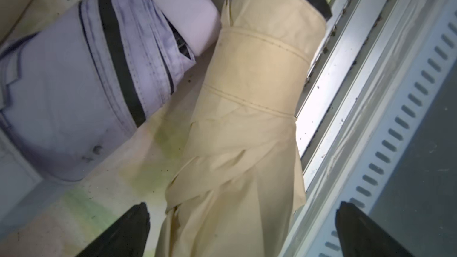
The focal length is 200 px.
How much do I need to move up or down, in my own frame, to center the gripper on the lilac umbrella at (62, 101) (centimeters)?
Up: 4.7 cm

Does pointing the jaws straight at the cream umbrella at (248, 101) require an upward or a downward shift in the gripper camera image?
Up

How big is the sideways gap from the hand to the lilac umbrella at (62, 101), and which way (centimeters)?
Left: 8.3 cm

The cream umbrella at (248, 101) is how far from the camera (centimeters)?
8.9 cm

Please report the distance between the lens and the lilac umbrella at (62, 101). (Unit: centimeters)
9.2 cm

